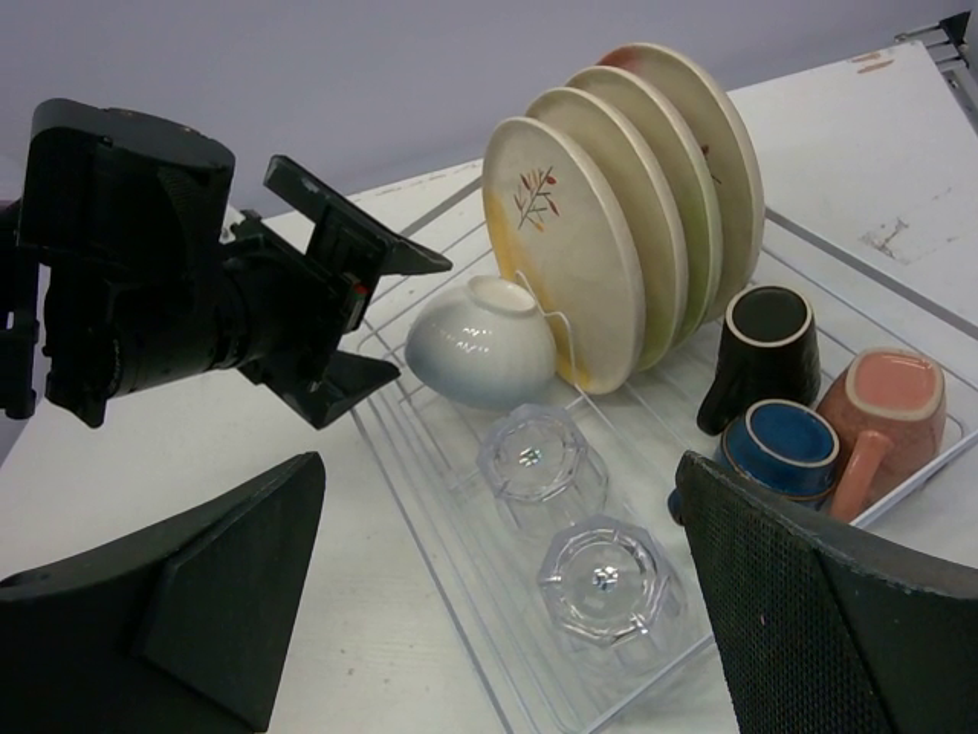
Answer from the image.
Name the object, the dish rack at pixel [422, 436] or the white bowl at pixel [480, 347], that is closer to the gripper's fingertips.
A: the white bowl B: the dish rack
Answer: A
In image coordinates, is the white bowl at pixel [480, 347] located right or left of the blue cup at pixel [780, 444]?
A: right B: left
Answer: B
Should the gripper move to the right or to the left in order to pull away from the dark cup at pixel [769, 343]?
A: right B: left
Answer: B
